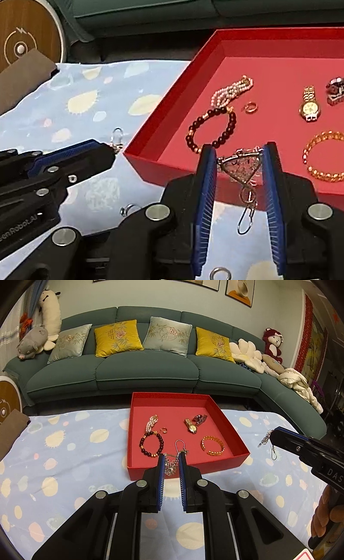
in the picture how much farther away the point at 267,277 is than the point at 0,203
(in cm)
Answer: 8.4
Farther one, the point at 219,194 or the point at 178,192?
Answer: point at 219,194
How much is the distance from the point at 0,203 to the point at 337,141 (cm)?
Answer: 29.0
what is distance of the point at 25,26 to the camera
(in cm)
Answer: 117.6
